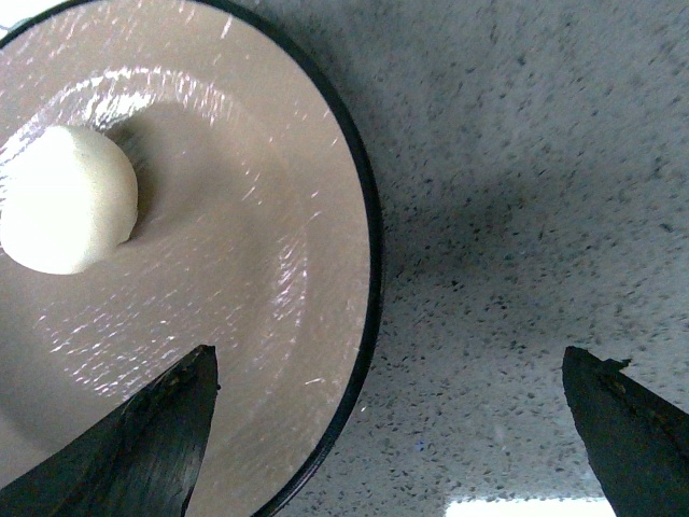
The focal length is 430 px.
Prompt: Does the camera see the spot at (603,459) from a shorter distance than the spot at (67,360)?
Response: yes

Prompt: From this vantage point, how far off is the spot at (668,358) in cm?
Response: around 14.9 cm

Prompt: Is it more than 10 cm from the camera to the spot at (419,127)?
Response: yes

